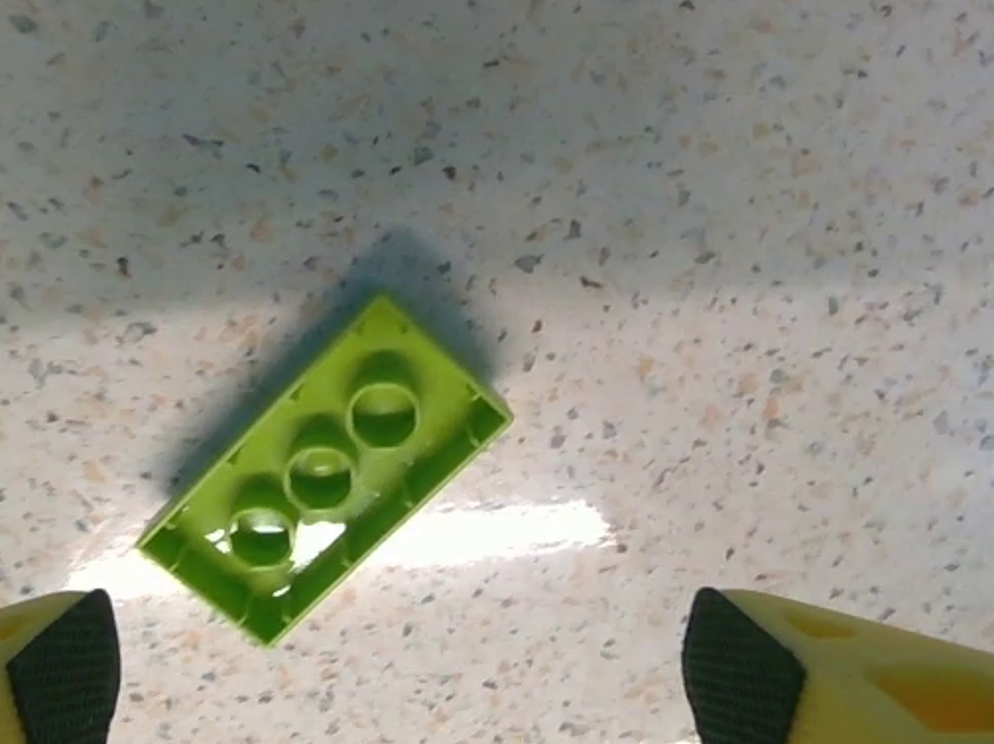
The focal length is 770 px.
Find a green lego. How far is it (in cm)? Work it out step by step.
Pixel: (384, 416)
Edge pixels: (207, 599), (447, 355)
Size in the image = √((447 - 207)² + (599 - 355)²) = 342 px
True size ≈ 6.2 cm
Distance = focal length × true size / size in the image = 770 × 6.2 / 342 = 14.0 cm
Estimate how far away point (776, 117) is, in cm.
13.1
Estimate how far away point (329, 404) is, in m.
0.137
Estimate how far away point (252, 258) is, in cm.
13.6
